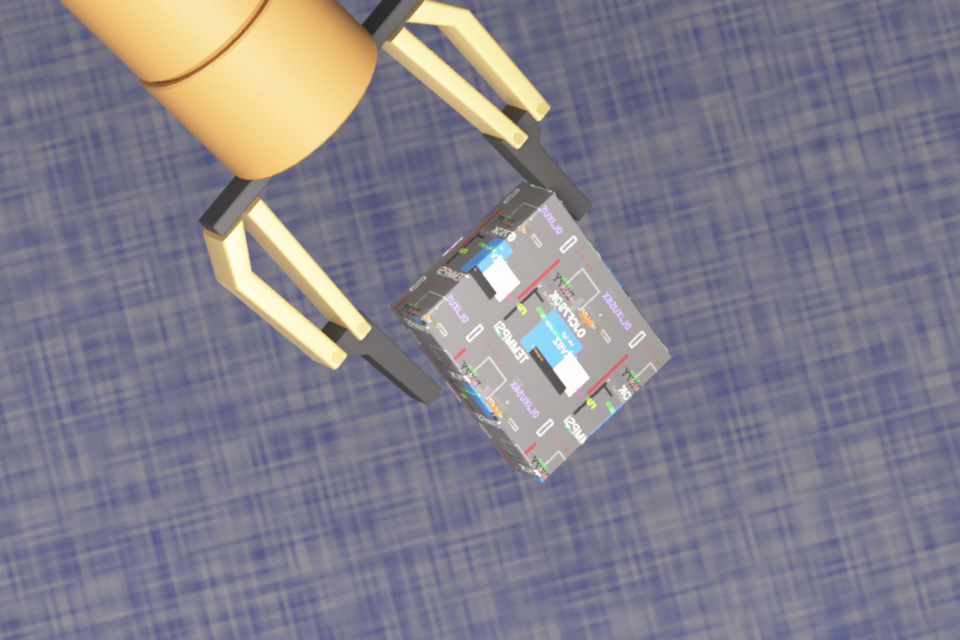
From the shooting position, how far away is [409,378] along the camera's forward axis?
1.661 meters

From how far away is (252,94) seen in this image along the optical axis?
5.180 feet

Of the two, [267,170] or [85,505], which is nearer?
[267,170]

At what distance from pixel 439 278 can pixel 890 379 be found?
388mm

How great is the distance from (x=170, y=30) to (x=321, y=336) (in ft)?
0.473

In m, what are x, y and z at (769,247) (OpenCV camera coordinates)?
(0.135, -0.034, 2.002)

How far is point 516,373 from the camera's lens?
167.6 cm

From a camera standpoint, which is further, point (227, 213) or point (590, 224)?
point (590, 224)

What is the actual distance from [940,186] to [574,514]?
231 millimetres

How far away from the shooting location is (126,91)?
2012 millimetres

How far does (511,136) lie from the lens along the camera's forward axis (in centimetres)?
165.8

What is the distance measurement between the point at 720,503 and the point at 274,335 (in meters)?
0.222

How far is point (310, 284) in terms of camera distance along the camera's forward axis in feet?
5.349

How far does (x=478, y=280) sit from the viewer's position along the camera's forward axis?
65.35 inches

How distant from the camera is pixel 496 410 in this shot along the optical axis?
167.5 cm

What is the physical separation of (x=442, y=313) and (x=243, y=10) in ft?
0.521

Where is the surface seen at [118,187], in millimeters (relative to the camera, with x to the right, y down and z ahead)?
(-169, -62, 2006)

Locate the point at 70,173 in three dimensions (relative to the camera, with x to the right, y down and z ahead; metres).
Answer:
(-0.192, -0.069, 2.006)

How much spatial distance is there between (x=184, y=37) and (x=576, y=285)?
0.680ft

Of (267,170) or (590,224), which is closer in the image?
(267,170)

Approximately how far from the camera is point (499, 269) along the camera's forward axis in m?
1.663
